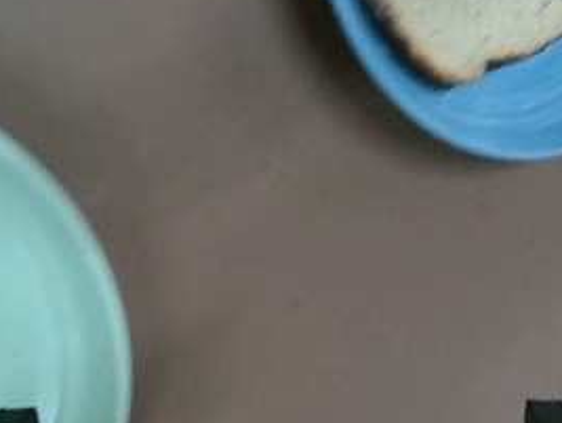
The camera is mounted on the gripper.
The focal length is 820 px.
The range from the camera to point (85, 34) is twenty-five centimetres.
Point (249, 222) and point (15, 211) differ in depth, and the closer of them is point (15, 211).
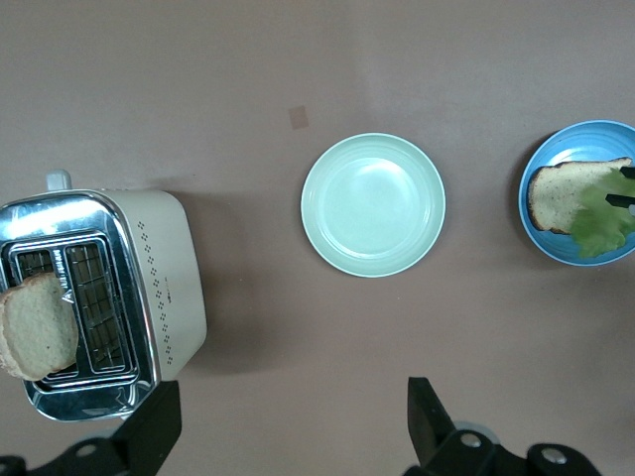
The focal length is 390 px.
The range from the camera to point (396, 290) is fifty-seven centimetres.
Point (38, 223) and point (577, 363) differ in depth, and the closer of them is point (38, 223).
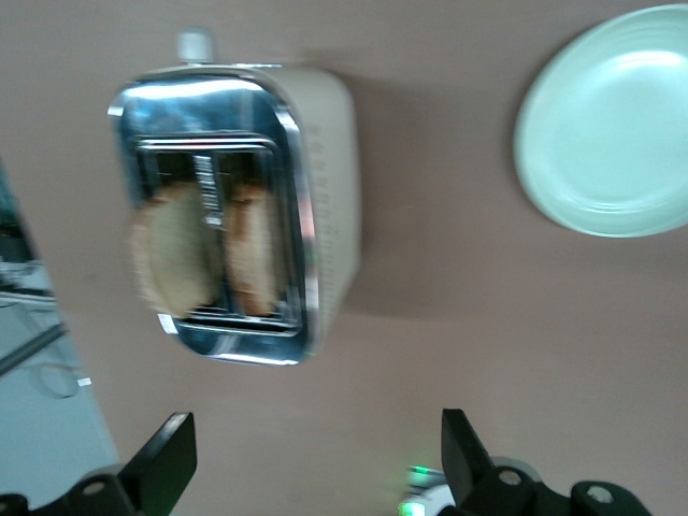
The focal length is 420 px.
The range from the camera to point (605, 210) is forty-one centimetres.
Point (628, 402) and point (409, 492) differ in depth, and the closer of them is point (628, 402).
